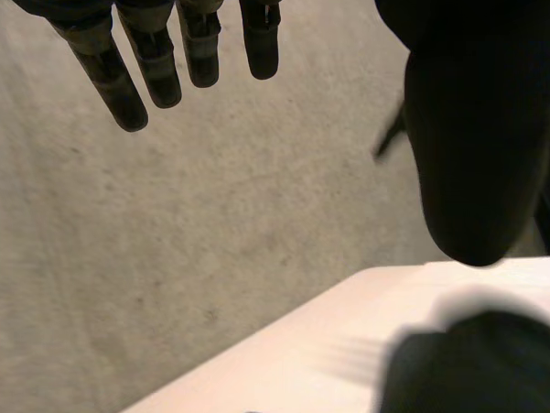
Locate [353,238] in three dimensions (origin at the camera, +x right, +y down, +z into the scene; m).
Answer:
(0.205, 0.083, 0.939)

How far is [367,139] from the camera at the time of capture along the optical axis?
103.7 centimetres

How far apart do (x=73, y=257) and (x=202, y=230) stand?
0.23m

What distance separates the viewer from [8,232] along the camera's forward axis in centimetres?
52.0

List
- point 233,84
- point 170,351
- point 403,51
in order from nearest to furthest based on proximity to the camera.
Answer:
point 170,351, point 233,84, point 403,51

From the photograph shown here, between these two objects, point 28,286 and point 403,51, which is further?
point 403,51

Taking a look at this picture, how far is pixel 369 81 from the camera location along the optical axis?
1.09 m

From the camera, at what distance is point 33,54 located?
0.58m

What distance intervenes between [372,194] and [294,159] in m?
0.28

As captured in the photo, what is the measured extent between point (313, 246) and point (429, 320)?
36.3cm

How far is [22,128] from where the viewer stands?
1.806 feet

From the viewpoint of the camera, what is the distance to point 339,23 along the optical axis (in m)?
1.05

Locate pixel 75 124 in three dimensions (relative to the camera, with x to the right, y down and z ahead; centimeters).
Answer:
(-33.5, -13.7, 59.6)

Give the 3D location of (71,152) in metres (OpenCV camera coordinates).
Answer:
(-0.336, -0.089, 0.586)

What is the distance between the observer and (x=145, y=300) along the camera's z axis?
61.7cm

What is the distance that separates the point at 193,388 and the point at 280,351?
14.9 cm

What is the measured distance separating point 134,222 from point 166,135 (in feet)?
0.59

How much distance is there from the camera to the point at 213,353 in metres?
0.67

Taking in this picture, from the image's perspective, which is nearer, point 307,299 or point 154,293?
point 154,293

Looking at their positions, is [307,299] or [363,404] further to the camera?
[307,299]

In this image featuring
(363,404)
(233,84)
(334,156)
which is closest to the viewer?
(363,404)

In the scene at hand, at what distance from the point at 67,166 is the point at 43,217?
0.297ft

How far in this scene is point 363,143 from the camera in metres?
1.02
